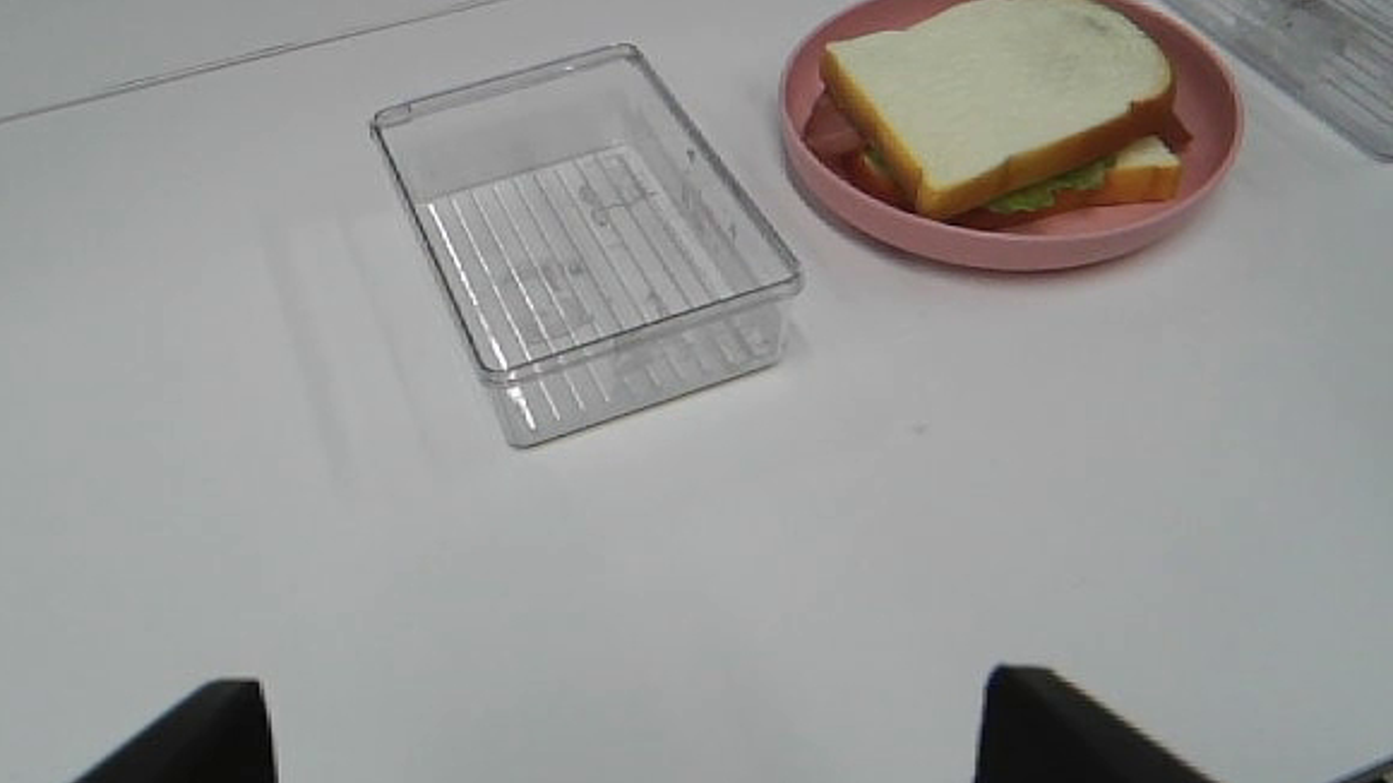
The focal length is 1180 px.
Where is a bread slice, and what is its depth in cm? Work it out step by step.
Location: (1000, 94)
Edges: (870, 138), (1140, 31)
Size in pixels = √((1140 − 870)² + (138 − 31)²) = 290 px
Actual size ≈ 13.9 cm
Distance = focal length × actual size / size in pixels = 1180 × 13.9 / 290 = 56.6 cm
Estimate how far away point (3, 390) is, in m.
0.513
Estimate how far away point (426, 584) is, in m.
0.434
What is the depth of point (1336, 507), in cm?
43.3
